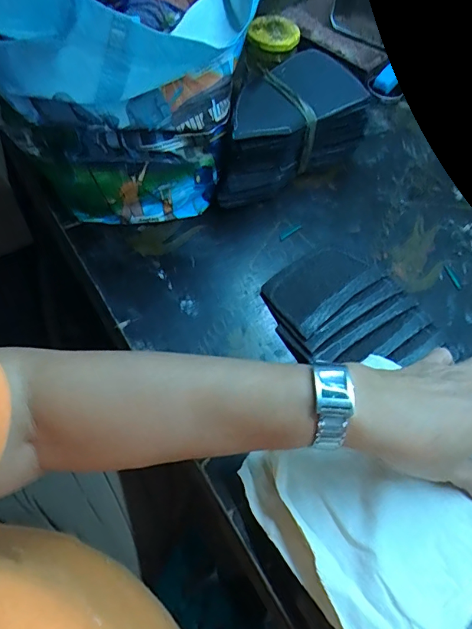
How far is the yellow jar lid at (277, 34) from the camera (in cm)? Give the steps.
Endpoints: (247, 34), (300, 34)
Actual span ≈ 5.8 cm
Apparent span = 300 - 247 = 53 px
Focal length ≈ 440 px
Depth = focal length · actual span / apparent span = 440 · 5.8 / 53 = 48.2 cm
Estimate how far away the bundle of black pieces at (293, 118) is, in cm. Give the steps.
Endpoints: (218, 183), (371, 99)
Actual span ≈ 19.0 cm
Apparent span = √((371 - 218)² + (183 - 99)²) = 175 px
Depth = focal length · actual span / apparent span = 440 · 19.0 / 175 = 47.8 cm
